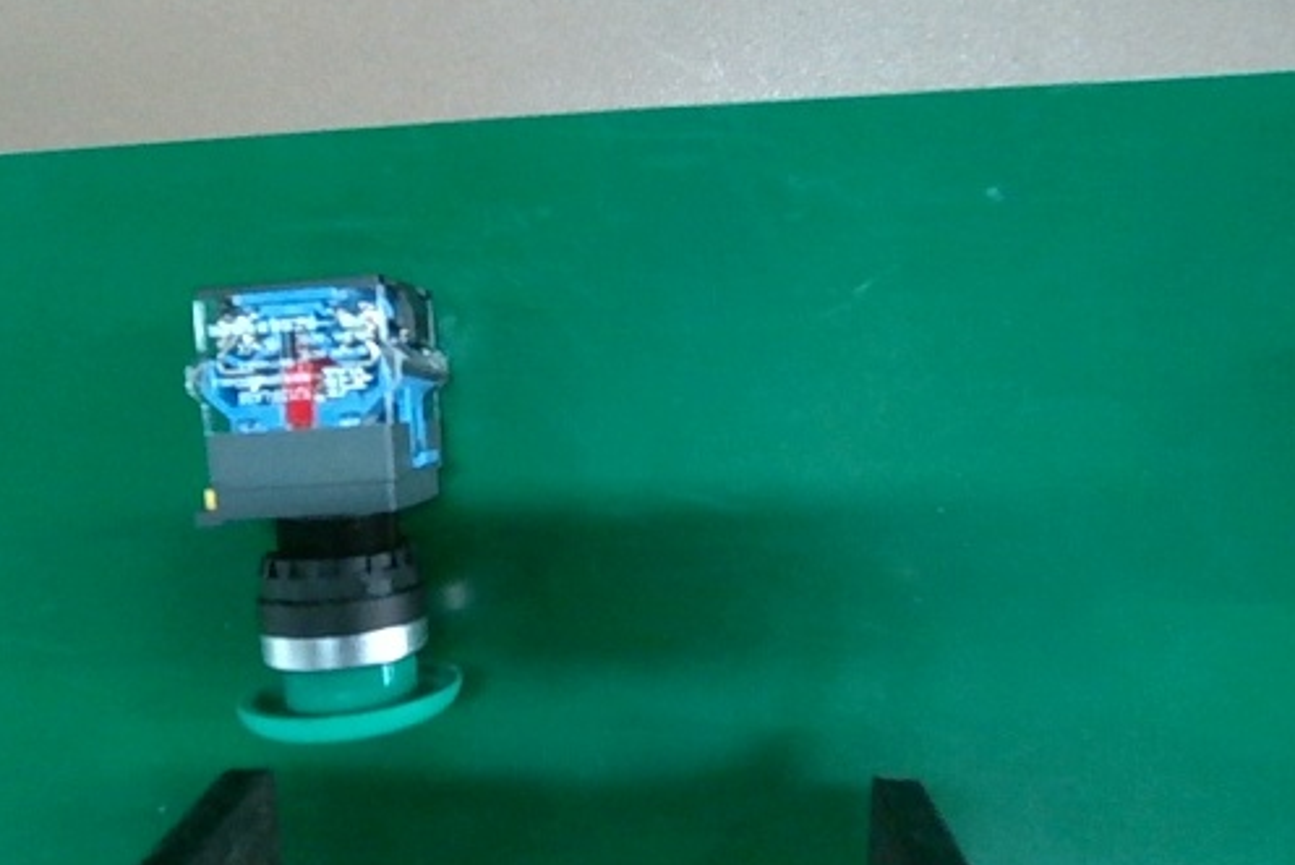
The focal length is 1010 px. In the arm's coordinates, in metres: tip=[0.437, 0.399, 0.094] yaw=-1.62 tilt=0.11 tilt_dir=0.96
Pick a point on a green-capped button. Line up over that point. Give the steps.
Green-capped button: at (317, 484)
Where the gripper would land: (605, 738)
Error right in the picture ≈ -0.047 m
Error up in the picture ≈ 0.051 m
Picture right, in the arm's axes = (cos(yaw), sin(yaw)) = (cos(-1.62), sin(-1.62)) = (-0.049, -0.999)
Picture up, in the arm's axes = (-sin(yaw), cos(yaw)) = (0.999, -0.049)
Move = error right × picture right + error up × picture up = -0.047 × (-0.049, -0.999) + 0.051 × (0.999, -0.049) = (0.053, 0.044) m
Goal = tip + move = (0.437, 0.399) + (0.053, 0.044) = (0.490, 0.443) m
Distance to move = √(0.053² + 0.044²) = 0.069 m
Lined up before moving (within 0.02 m)? 0.069 ≥ 0.02, so no
